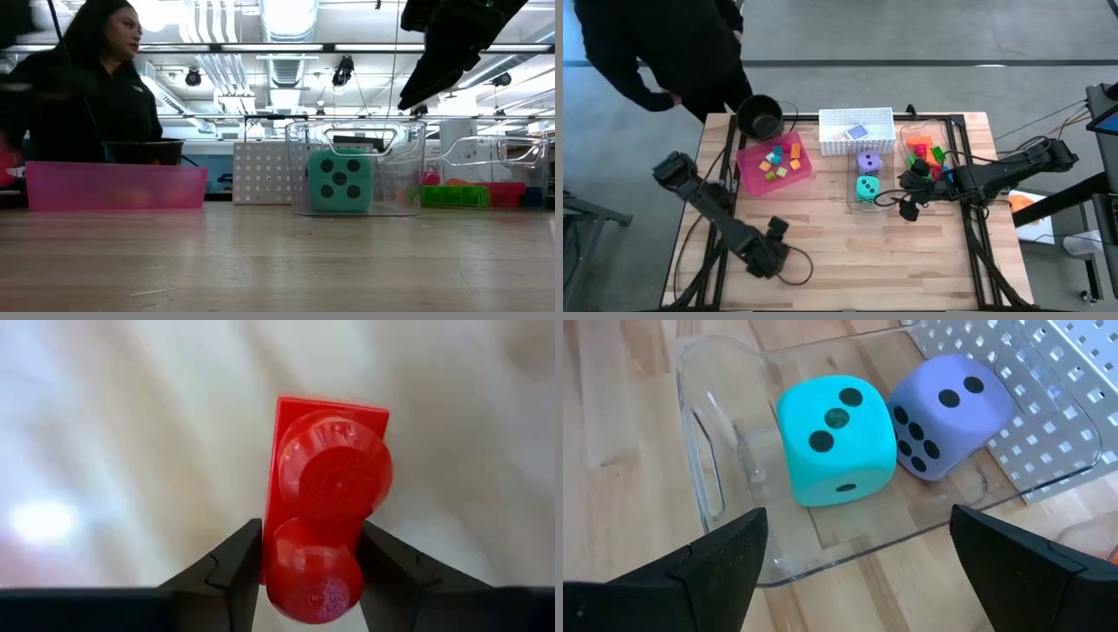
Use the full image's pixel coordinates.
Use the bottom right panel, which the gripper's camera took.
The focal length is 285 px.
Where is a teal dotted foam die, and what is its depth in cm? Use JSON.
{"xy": [836, 441], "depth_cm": 19.5}
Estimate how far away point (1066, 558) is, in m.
0.065
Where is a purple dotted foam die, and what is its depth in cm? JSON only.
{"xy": [950, 416], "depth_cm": 21.1}
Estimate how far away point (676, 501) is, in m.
0.251
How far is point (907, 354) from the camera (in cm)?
34.6
